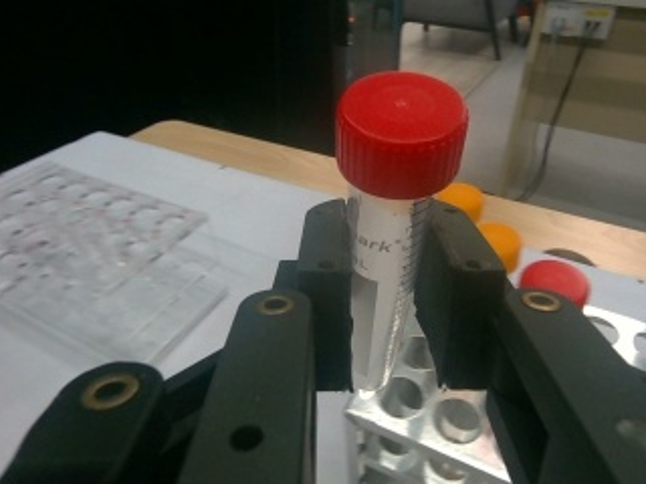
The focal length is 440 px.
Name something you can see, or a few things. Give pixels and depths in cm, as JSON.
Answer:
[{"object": "red cap", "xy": [400, 140], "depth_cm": 6.3}, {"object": "metal rack", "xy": [428, 424], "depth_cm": 16.3}]

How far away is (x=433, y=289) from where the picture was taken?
3.40 inches

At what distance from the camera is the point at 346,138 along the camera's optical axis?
69 mm

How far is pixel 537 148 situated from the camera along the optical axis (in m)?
1.424

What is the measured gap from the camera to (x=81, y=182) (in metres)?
0.326

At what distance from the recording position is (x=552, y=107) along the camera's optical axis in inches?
51.60

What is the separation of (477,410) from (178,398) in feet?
0.435

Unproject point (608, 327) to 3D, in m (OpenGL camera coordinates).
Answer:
(0.132, -0.040, -0.194)

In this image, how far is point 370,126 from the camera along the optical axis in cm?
6.5

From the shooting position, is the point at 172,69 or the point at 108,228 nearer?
the point at 108,228

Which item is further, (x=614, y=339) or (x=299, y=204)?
(x=299, y=204)

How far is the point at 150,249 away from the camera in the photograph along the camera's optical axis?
0.260 meters

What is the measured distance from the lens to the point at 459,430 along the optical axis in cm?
16.0

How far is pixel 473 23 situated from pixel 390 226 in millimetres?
3210

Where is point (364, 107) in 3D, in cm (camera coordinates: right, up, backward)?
(0.6, 2.1, -6.7)

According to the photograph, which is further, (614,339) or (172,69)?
(172,69)

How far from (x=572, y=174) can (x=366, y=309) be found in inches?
78.35

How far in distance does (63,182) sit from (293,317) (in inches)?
12.54
